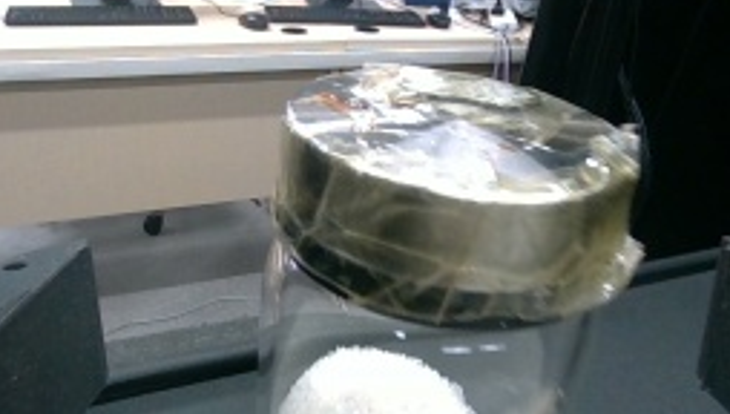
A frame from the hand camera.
the spot at (268,136) observed depth:
1.60m.
the spot at (668,15) camera depth:
1.21m.
farther from camera (the spot at (24,67) vs the spot at (469,7)):
The spot at (469,7).
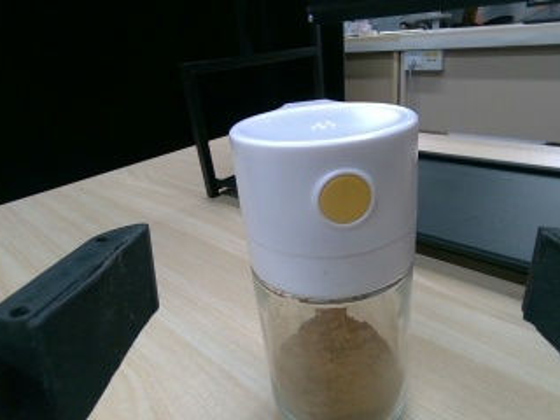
the spot at (277,168) observed depth:
0.12m.
the spot at (457,317) camera depth:
0.23m.
farther from camera (the spot at (461,95) vs the spot at (546,191)):
The spot at (461,95).
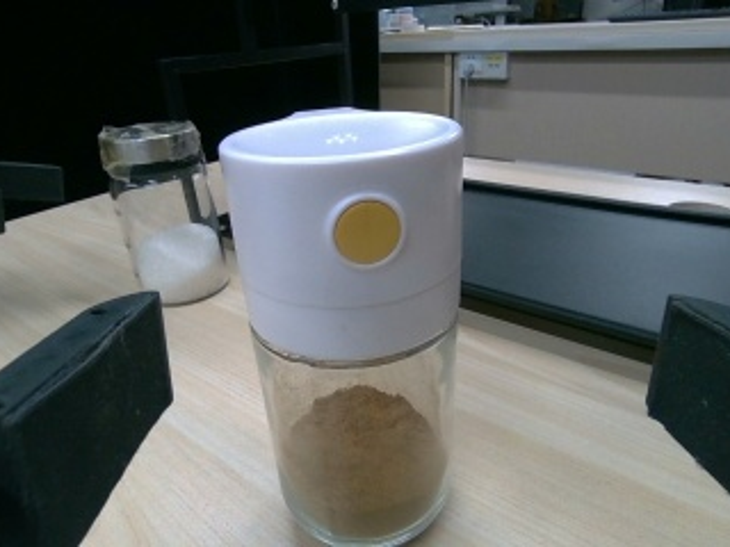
the spot at (466,94) observed depth:
1.75m.
the spot at (601,108) camera depth:
1.53m.
farther from camera (the spot at (644,135) vs the spot at (51,263)):
The spot at (644,135).
